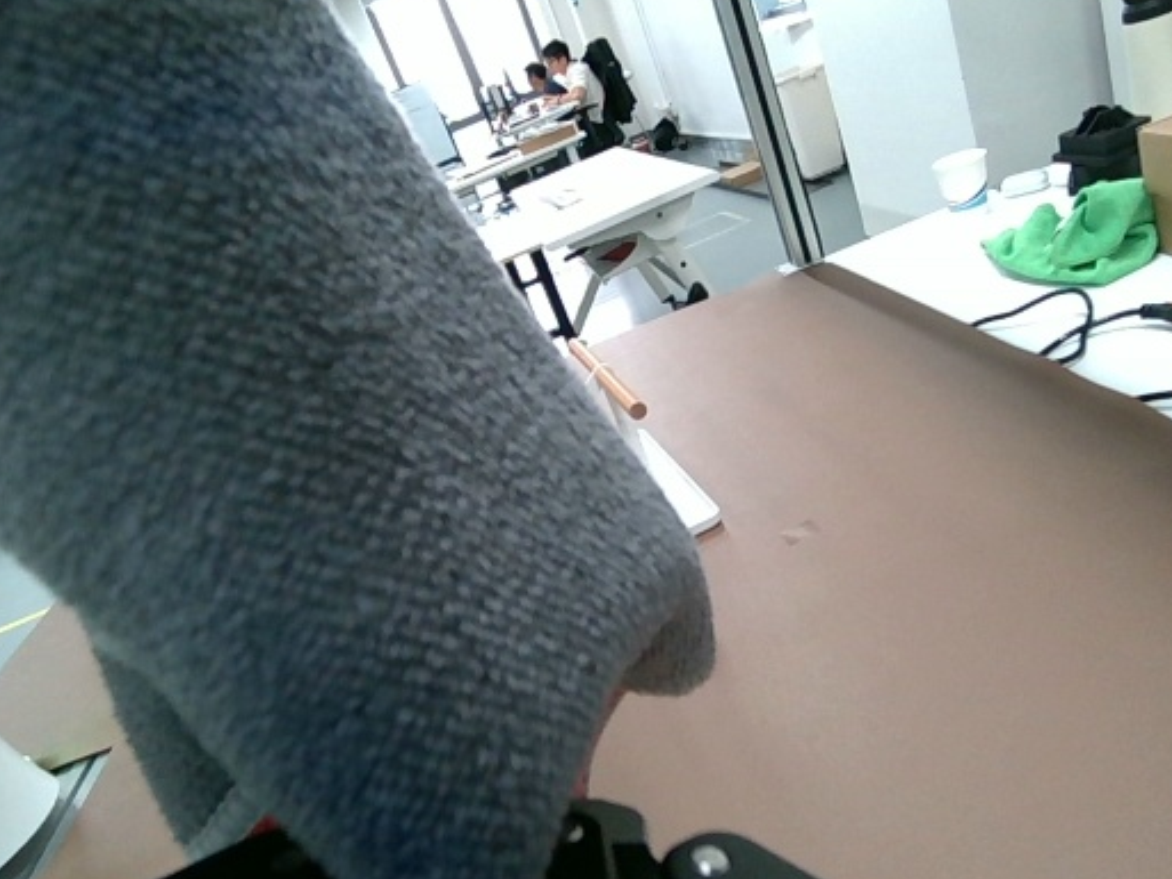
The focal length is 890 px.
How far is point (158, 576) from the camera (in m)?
0.090
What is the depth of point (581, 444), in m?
0.116
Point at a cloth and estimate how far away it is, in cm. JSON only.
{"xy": [245, 396], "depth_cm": 9.0}
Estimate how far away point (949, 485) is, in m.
0.662
